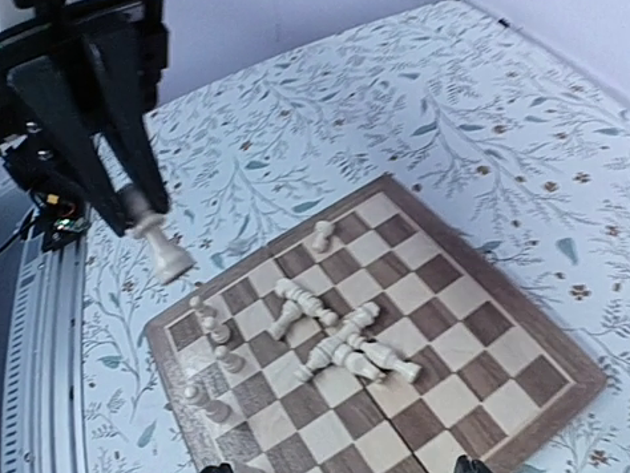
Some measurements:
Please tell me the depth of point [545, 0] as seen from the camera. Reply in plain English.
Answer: Point [545, 0] is at a depth of 55.3 cm.
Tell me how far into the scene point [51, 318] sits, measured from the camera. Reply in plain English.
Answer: Point [51, 318] is at a depth of 48.5 cm.
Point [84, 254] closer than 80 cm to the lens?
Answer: yes
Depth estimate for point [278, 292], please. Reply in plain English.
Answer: Seen from the camera, point [278, 292] lies at a depth of 37.6 cm.
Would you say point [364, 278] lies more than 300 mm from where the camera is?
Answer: yes
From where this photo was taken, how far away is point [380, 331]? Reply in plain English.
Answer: From where the picture was taken, point [380, 331] is about 34.2 cm away.
